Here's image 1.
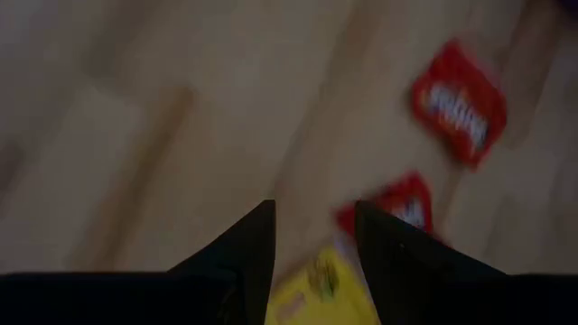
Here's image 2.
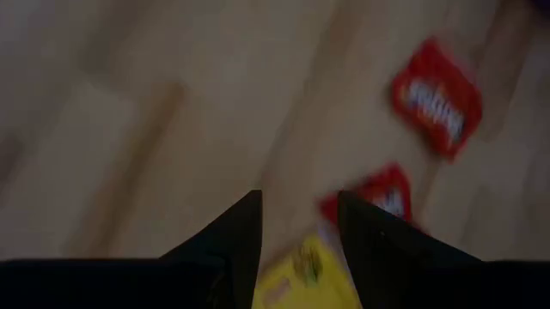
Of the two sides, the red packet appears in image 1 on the right.
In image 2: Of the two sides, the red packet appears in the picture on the right.
